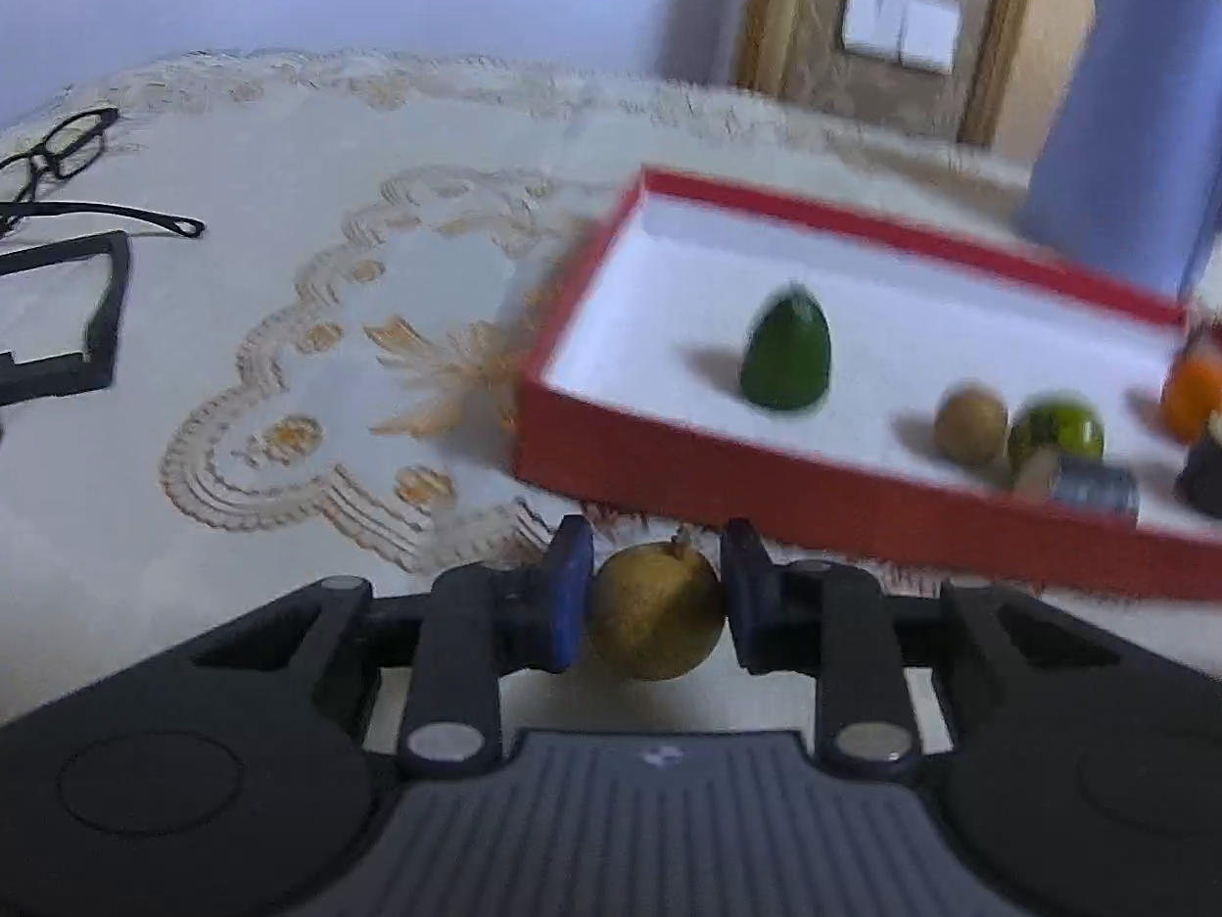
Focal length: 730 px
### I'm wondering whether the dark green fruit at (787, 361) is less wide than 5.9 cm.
Yes.

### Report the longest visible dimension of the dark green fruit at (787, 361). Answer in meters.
0.039

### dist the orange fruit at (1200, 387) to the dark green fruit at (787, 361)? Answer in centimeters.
19.8

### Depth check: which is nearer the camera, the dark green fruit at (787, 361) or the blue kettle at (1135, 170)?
dark green fruit

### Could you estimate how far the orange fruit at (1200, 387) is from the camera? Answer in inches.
10.1

